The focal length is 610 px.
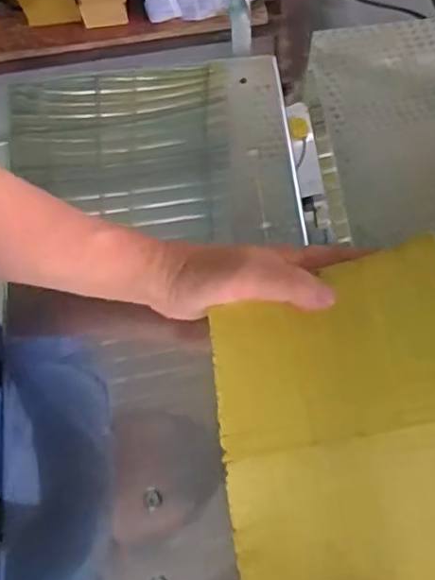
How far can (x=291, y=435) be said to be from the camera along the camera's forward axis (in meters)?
0.384

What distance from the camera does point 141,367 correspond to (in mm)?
769

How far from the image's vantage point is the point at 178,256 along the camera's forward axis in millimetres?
398

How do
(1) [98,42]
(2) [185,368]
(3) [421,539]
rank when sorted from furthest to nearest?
(1) [98,42]
(2) [185,368]
(3) [421,539]

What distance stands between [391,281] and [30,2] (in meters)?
0.869

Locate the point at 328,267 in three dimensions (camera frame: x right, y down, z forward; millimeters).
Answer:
(74, -15, 404)

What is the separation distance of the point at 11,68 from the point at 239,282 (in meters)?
0.852

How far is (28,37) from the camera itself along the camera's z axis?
1.037 metres

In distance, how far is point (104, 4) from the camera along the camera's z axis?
991 mm

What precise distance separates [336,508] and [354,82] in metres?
0.803

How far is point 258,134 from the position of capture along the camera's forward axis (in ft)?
3.571

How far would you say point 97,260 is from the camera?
401mm

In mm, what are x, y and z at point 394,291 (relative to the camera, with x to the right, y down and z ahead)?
(116, 0, 398)

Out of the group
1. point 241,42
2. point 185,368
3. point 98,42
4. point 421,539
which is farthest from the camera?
point 98,42

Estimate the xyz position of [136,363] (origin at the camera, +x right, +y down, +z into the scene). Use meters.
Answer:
(-0.093, 0.082, 0.770)

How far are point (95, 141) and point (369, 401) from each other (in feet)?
2.991

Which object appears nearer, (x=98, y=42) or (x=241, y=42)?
(x=241, y=42)

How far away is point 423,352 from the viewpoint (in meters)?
0.387

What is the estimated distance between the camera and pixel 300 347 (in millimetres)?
394

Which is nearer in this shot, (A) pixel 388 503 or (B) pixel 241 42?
(A) pixel 388 503

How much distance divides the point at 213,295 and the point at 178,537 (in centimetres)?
77.5

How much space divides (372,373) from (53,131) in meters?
0.908

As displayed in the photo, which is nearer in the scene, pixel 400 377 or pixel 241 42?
pixel 400 377
